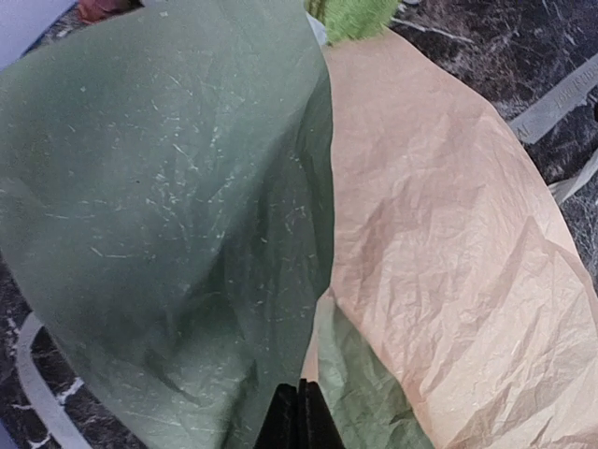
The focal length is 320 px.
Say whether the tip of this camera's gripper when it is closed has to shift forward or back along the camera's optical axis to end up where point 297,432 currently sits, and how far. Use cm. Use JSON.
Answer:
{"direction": "back", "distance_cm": 2.4}

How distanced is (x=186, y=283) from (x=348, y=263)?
10.4 centimetres

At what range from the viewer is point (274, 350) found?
0.593 feet

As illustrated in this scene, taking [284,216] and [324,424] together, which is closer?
[324,424]

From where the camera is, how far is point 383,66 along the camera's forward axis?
19.6cm

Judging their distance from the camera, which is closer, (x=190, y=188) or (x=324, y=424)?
(x=324, y=424)

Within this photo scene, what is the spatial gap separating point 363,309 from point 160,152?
16.2 centimetres

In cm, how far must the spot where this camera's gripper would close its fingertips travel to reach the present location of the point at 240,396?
11.3

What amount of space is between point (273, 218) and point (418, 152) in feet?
0.33

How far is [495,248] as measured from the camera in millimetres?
177

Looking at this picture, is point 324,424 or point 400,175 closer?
point 324,424

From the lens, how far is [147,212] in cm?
19.5

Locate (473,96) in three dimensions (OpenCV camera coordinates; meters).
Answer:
(0.122, -0.086, 0.179)

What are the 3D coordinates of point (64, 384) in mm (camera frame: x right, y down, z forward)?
(-193, 136, 202)

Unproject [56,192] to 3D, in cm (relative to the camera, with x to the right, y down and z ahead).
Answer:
(-16.9, -2.4, 18.8)

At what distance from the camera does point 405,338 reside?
180mm

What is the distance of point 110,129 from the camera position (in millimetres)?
193

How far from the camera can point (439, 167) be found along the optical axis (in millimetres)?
185

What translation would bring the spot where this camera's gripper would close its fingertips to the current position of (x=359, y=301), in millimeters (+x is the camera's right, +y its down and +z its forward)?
(38, -9, 93)

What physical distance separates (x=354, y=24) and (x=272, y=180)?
123 mm

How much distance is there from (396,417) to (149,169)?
9.04 inches

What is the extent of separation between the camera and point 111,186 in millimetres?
193

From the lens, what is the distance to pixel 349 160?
0.19 meters

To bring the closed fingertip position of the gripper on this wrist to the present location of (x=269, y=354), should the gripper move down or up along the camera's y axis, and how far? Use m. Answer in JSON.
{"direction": "down", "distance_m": 0.023}

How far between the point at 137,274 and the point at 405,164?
0.19 m
